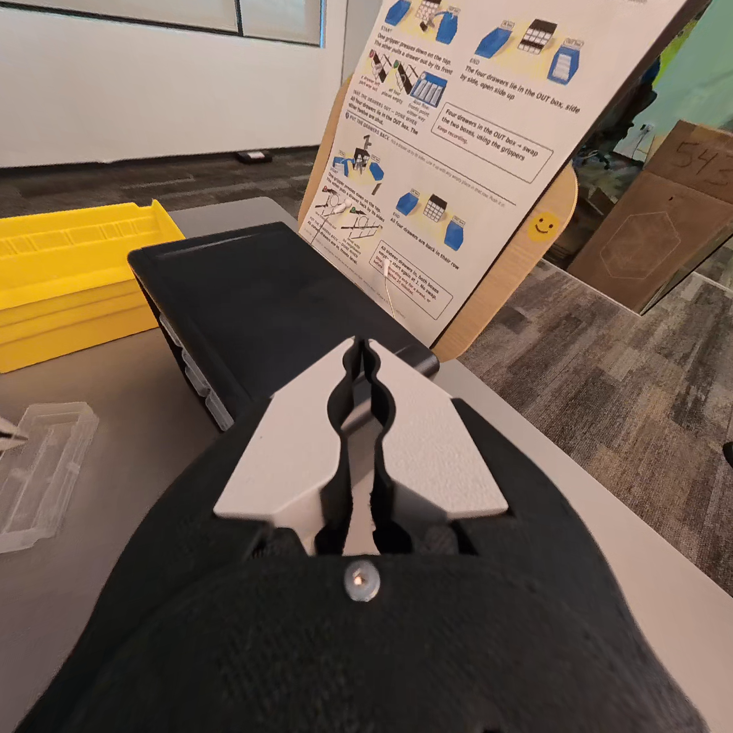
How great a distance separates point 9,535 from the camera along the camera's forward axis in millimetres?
272

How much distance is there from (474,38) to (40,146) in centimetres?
292.3

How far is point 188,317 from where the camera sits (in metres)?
0.244

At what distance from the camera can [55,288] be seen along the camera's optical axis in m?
0.514

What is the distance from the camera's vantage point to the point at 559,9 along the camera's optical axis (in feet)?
0.837

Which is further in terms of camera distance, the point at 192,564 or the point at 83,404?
the point at 83,404

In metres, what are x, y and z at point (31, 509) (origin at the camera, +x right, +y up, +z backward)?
(-0.351, -0.150, -0.323)

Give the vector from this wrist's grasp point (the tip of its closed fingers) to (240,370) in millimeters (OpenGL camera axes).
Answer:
(-89, -16, -69)

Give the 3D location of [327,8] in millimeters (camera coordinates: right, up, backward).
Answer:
(-313, 2862, -2457)

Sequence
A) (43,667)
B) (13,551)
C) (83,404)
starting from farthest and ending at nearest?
(83,404), (13,551), (43,667)

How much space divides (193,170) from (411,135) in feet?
9.304

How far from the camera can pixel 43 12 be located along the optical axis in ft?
5.466

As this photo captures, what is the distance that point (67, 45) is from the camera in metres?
1.771

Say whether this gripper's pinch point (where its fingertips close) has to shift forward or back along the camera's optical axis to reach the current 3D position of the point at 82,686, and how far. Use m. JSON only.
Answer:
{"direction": "back", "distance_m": 0.110}

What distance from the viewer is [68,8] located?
67.95 inches

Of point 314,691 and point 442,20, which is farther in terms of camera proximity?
point 442,20

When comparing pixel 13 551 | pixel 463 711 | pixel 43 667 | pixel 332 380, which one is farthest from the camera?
pixel 13 551

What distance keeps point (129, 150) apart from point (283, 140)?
1271mm

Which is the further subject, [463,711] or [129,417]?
[129,417]

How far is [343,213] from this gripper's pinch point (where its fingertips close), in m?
0.338

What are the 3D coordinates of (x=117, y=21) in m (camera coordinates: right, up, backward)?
(-1.490, 2.061, -1.840)

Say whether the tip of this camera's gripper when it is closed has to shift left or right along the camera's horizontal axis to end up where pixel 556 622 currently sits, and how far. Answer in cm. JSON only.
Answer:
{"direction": "right", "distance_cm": 3.0}

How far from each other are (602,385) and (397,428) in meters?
2.002

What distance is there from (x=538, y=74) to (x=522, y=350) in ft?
5.342

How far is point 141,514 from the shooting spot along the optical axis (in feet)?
1.105

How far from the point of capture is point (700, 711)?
0.315 metres

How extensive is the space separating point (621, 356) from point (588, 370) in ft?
1.071
